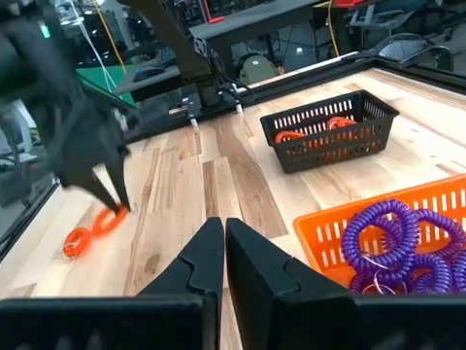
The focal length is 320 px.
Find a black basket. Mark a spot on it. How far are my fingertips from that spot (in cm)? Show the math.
Where the fingertips would meet: pixel (228, 228), depth ≈ 10.9 cm
Black basket: pixel (329, 146), depth ≈ 40.0 cm
Forward = object depth - fingertip depth = 40.0 - 10.9 = 29.1 cm
Right of the fingertips ≈ 15.7 cm
Down from the fingertips ≈ -5.5 cm
Straight-line distance = sqrt(forward^2 + right^2 + down^2) = sqrt(29.1^2 + 15.7^2 + (-5.5)^2) = 33.5 cm
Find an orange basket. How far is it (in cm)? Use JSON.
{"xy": [465, 195], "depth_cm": 24.3}
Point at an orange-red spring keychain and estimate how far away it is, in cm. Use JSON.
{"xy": [81, 237], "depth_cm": 44.9}
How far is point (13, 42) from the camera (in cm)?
23.9
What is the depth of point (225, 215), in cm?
39.6
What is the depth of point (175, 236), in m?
0.390
